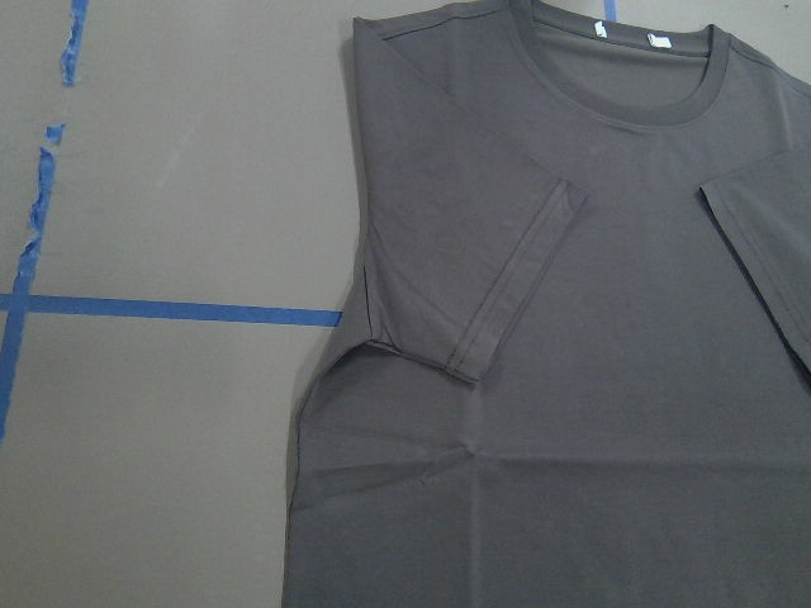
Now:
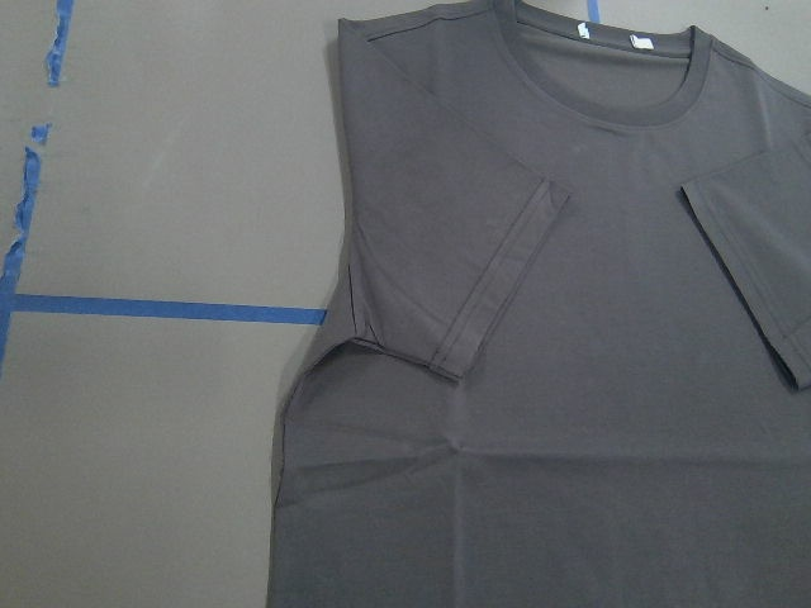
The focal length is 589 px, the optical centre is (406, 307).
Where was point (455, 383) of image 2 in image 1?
[471, 386]
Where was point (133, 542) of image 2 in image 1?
[147, 546]
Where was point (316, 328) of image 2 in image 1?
[331, 330]
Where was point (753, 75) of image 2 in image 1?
[772, 74]
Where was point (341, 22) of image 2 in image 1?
[356, 21]
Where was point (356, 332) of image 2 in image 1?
[372, 334]
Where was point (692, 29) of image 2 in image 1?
[711, 28]
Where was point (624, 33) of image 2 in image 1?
[641, 32]
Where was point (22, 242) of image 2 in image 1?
[36, 243]
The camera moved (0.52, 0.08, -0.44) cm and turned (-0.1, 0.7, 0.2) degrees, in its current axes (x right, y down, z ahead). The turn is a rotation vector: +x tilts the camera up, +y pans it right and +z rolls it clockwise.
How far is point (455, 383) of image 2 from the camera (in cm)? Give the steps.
Same point in image 1: (471, 386)
Lens distortion: small
With the camera's turn undone = (471, 386) rotated by (0.1, -0.7, -0.2) degrees = (464, 385)
Shift in x = 464 - 455 = 9 px, too small to triangulate
Estimated depth ≈ 37.7 cm
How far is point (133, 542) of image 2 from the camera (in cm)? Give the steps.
Same point in image 1: (147, 546)
Lens distortion: small
With the camera's turn undone = (147, 546) rotated by (0.1, -0.7, -0.2) degrees = (139, 547)
Shift in x = 139 - 133 = 6 px, too small to triangulate
Estimated depth ≈ 31.3 cm
